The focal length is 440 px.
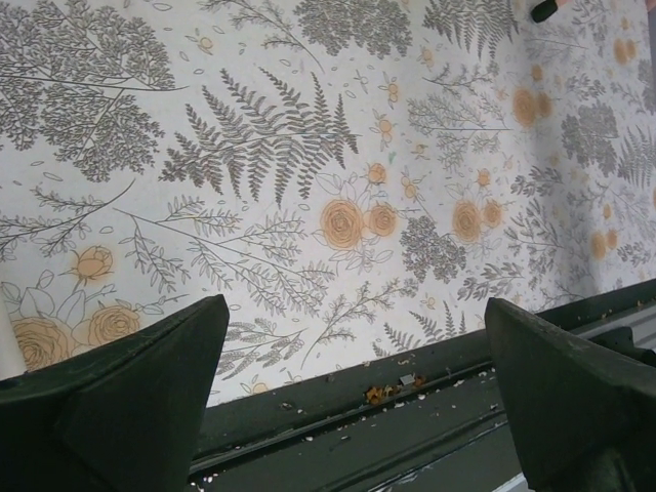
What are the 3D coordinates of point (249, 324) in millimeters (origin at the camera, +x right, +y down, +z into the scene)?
(-54, 54, 309)

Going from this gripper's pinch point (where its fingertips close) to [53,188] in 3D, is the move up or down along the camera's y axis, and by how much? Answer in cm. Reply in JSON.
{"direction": "up", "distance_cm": 5.3}

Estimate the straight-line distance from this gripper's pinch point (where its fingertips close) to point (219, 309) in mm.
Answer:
44

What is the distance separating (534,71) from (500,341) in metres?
0.49

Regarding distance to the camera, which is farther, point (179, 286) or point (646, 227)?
point (646, 227)

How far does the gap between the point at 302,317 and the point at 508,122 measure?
12.70 inches

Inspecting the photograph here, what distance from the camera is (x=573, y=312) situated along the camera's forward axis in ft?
1.74

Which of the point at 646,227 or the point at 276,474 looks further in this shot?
the point at 646,227

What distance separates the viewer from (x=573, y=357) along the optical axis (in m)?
0.09

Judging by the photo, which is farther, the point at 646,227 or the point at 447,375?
the point at 646,227

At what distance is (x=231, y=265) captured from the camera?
0.999 ft

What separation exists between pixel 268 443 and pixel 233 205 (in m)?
0.17

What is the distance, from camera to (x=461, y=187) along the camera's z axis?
428mm

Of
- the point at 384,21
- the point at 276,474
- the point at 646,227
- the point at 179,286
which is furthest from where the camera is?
the point at 646,227

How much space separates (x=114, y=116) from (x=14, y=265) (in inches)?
3.95

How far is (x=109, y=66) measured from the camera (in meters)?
0.27

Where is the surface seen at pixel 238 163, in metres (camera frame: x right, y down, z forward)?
(-0.062, -0.057, 0.311)

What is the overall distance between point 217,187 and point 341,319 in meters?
0.14

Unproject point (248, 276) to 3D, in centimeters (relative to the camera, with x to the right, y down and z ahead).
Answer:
(-5.4, 2.1, 31.0)

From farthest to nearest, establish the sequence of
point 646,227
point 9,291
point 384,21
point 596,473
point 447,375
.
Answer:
point 646,227
point 447,375
point 384,21
point 9,291
point 596,473

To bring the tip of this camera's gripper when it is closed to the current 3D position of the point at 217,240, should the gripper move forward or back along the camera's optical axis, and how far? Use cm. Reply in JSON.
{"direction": "forward", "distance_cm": 15.2}

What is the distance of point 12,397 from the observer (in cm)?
6.5

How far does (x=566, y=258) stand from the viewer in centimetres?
52.1

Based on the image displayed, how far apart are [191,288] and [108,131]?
10.6 cm

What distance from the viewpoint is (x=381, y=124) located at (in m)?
0.38

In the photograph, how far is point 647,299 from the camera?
0.65 meters

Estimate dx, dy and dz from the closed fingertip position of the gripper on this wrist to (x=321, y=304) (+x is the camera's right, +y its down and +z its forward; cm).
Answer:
(-1.4, 2.5, 19.1)
